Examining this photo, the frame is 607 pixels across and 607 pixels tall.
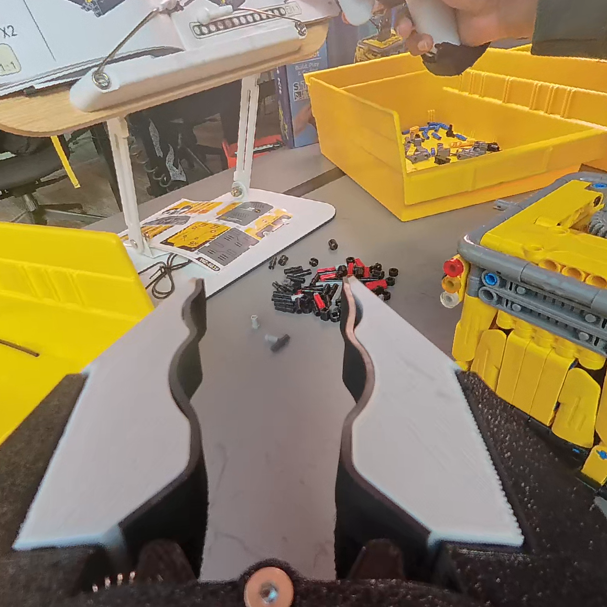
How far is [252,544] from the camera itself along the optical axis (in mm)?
184

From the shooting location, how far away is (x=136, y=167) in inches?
101.63

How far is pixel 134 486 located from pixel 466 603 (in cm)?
5.0

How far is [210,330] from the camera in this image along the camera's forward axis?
0.317 metres

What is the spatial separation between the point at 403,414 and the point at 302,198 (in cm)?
44.9

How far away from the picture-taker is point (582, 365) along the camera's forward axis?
158 millimetres

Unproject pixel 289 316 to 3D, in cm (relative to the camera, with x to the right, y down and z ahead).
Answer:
(-1.2, 1.1, 32.1)

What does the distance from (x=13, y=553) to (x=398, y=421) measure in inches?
2.60

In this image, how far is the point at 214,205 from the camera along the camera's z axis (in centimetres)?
50.1

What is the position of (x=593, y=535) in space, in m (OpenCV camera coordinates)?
(0.043, 0.035, 0.063)

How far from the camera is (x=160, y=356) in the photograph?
0.315 ft

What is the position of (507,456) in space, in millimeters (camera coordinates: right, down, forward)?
(36, 27, 76)

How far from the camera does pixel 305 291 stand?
33.5cm

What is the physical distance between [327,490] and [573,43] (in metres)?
0.378

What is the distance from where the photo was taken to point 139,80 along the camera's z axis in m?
0.273

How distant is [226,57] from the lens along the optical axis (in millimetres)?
321

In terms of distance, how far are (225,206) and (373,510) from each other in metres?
0.446
